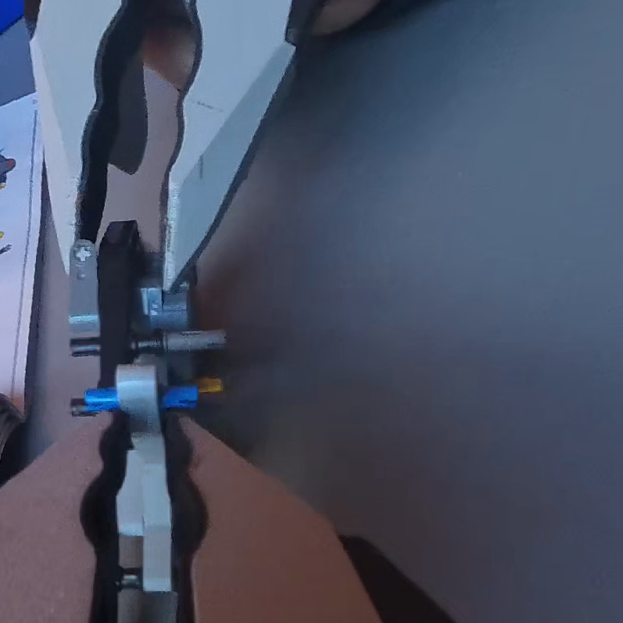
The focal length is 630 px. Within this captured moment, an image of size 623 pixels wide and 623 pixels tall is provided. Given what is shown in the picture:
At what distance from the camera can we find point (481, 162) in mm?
264

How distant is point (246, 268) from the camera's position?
249mm

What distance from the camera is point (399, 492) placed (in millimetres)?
187

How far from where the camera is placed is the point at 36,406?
0.219 m

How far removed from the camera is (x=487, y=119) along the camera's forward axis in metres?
0.277

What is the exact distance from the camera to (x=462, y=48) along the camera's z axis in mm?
305

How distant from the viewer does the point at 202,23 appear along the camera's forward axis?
17.9 cm

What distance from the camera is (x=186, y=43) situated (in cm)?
22.9

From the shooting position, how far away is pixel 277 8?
18.0 centimetres
